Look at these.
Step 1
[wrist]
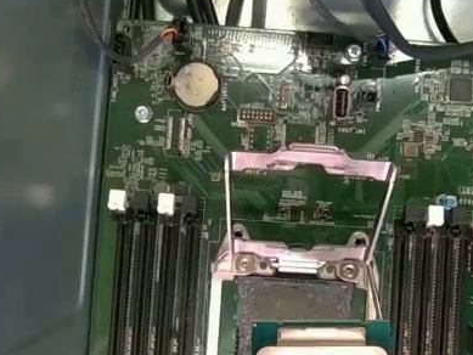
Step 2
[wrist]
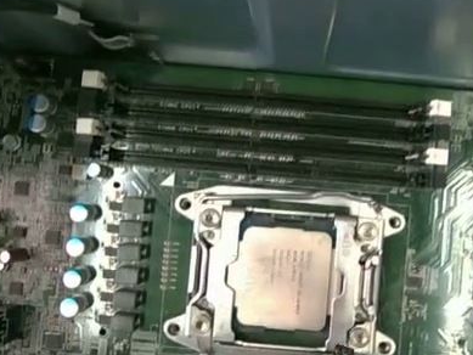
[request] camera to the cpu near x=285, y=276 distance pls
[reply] The depth is 208 mm.
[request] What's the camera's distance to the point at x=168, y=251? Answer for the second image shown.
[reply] About 223 mm from the camera.
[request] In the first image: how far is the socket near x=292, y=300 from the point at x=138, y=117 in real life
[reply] The distance is about 109 mm.
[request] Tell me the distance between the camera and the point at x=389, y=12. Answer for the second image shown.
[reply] Somewhere near 148 mm.
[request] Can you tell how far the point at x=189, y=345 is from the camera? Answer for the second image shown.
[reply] Somewhere near 217 mm.
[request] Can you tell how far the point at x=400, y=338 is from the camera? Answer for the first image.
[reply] It's 208 mm away.
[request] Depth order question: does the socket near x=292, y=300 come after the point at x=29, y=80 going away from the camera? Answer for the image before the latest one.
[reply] Yes
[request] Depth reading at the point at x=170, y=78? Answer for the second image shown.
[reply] I'd say 228 mm.
